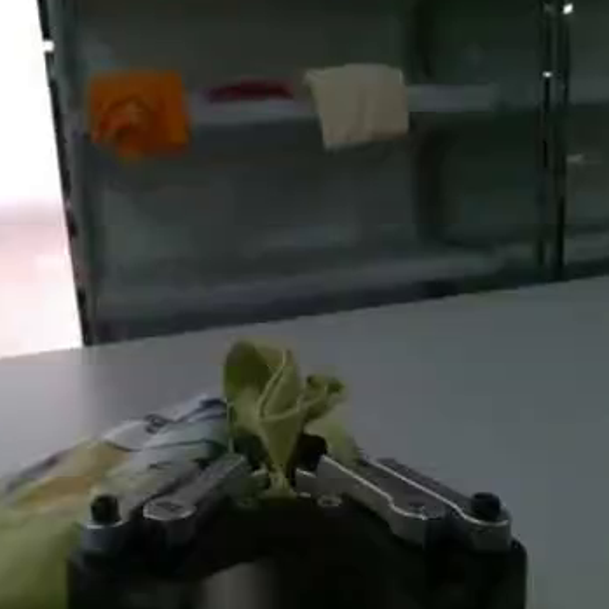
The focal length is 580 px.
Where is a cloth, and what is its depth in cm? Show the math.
Location: (358, 93)
Edges: (352, 65), (367, 142)
Apparent size = √((367 - 352)² + (142 - 65)²) = 78 px
Actual size ≈ 15.5 cm
Distance = focal length × actual size / apparent size = 580 × 15.5 / 78 = 115.3 cm
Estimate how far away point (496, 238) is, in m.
1.372
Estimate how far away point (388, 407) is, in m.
0.395
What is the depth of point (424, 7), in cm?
147.7
